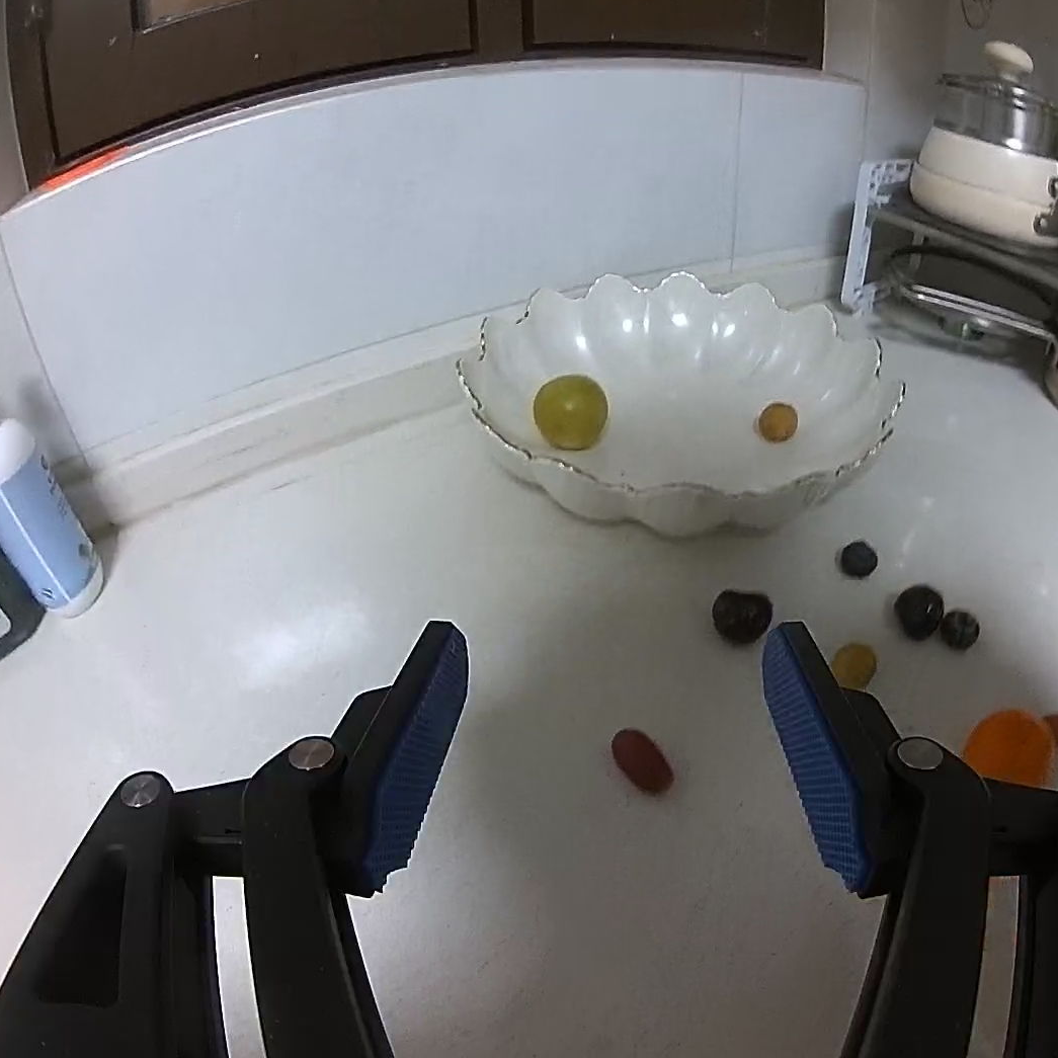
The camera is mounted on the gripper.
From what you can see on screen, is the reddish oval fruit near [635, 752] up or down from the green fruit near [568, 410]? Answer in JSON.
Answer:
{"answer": "down"}
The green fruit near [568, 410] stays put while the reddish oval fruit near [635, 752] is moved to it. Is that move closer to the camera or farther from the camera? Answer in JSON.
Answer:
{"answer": "farther"}
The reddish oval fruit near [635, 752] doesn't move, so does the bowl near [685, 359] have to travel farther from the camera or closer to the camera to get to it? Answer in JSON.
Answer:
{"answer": "closer"}
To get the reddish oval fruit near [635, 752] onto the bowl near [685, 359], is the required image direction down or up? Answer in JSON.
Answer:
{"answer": "up"}
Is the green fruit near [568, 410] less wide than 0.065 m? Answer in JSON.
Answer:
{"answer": true}
